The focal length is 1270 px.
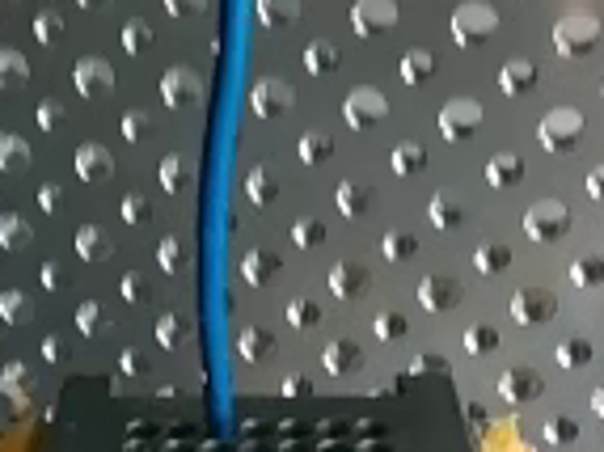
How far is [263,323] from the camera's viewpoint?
0.292m

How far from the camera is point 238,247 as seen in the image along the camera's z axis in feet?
0.938

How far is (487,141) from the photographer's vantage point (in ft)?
0.873

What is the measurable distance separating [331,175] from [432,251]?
2.8 centimetres

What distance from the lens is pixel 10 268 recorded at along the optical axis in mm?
300

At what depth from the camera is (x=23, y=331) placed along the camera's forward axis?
305 millimetres

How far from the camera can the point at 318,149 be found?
0.277 m

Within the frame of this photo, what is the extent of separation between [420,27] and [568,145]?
39 millimetres

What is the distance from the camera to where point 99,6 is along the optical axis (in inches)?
10.69

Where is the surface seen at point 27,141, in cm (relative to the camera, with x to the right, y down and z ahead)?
(-6.2, -1.9, 28.7)

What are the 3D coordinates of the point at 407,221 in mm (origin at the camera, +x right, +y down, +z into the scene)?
(23, -1, 276)

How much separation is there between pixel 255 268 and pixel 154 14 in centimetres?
6.1

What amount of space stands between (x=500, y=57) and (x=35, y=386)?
0.139m

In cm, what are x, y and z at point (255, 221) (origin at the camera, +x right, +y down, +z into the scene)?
(-1.0, -0.1, 28.3)

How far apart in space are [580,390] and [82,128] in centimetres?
12.5

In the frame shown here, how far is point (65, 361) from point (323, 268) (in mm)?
70

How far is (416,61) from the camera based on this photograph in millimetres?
266

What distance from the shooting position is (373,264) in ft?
0.923
